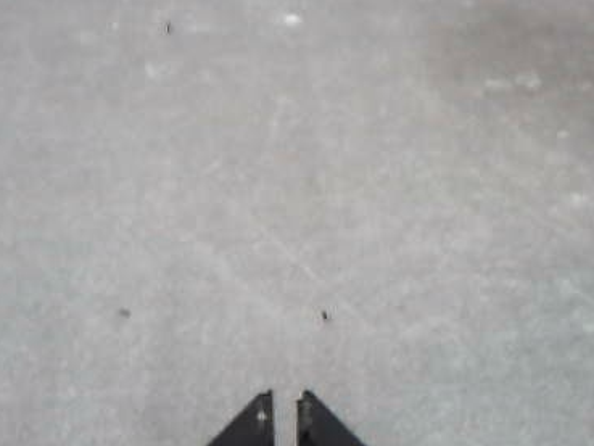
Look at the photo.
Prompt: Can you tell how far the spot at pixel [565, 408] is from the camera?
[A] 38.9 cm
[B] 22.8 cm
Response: [B] 22.8 cm

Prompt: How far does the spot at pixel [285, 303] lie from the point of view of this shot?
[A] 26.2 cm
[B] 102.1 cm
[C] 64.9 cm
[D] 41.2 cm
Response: [A] 26.2 cm

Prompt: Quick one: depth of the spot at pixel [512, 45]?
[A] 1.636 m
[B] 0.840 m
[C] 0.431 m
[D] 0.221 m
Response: [C] 0.431 m

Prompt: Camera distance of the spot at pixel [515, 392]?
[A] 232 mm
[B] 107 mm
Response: [A] 232 mm

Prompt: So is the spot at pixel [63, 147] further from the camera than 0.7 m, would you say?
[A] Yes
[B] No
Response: [B] No

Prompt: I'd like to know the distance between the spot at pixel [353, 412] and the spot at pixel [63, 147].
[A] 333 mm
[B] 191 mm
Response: [B] 191 mm

